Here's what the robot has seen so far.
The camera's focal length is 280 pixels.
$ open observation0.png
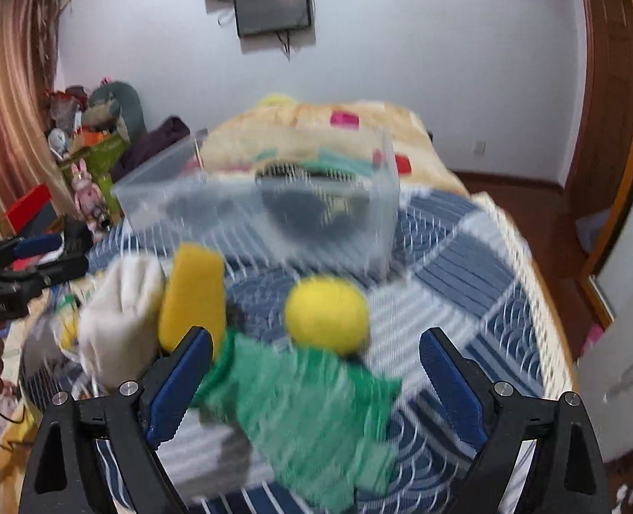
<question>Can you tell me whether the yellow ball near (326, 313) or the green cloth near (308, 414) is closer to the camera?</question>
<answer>The green cloth.</answer>
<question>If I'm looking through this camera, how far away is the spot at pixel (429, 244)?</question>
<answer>Approx. 224 mm.</answer>
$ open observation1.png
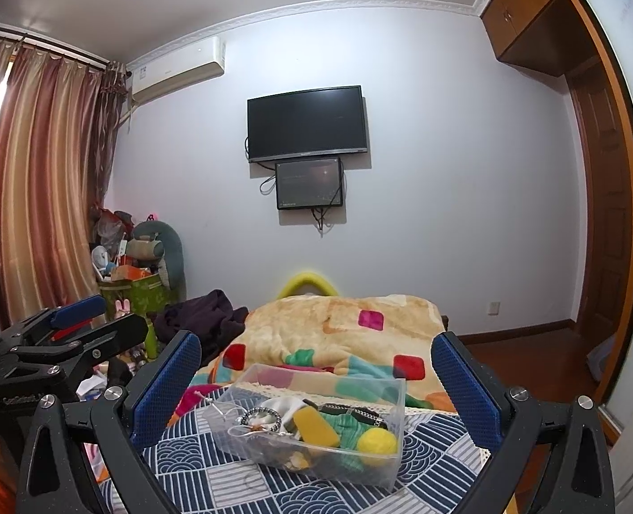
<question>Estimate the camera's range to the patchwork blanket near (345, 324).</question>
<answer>Approx. 864 mm.</answer>
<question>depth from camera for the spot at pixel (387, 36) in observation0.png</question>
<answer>Approx. 1091 mm.</answer>
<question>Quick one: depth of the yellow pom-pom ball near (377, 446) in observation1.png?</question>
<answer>Approx. 249 mm.</answer>
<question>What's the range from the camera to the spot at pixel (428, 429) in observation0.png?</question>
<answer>Approx. 113 mm.</answer>
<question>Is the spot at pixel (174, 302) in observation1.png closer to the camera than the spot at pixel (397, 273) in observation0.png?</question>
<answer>No.</answer>
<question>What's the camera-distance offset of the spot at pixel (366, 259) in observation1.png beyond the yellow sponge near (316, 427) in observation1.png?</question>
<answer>Approx. 1385 mm.</answer>
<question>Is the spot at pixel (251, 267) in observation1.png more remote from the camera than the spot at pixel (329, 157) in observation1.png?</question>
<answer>Yes.</answer>
